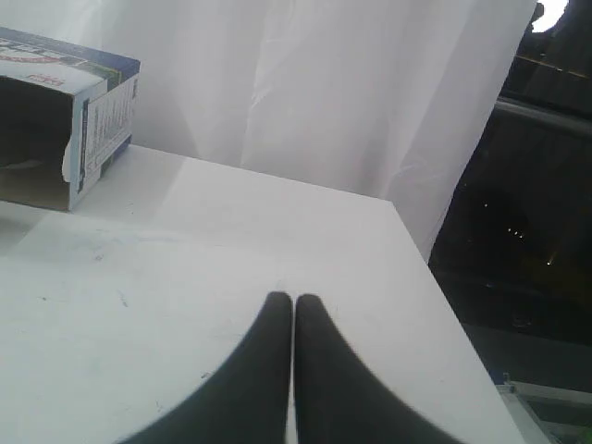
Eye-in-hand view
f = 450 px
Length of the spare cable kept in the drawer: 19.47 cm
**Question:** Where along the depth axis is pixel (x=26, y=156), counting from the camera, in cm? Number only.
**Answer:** 48.2

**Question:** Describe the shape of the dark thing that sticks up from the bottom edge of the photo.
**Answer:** It is roughly triangular, tapering upwards to a narrow tip.

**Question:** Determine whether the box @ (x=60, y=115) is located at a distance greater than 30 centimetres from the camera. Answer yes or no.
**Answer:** yes

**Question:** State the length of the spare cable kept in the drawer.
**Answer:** The spare cable is 19.47 cm long.

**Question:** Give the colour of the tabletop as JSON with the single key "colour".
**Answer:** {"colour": "white"}

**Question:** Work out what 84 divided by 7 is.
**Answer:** 84 divided by 7 is 12.

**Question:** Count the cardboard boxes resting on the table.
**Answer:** Just one box.

